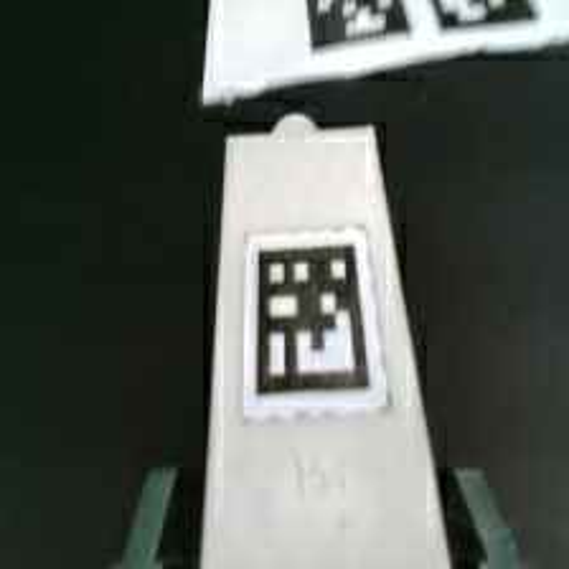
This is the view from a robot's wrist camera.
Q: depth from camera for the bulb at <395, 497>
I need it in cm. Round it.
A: I don't see a bulb.
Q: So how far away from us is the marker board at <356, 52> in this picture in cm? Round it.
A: about 19 cm
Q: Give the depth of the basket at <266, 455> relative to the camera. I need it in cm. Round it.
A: I'd need a view that shows the basket, and this one doesn't.
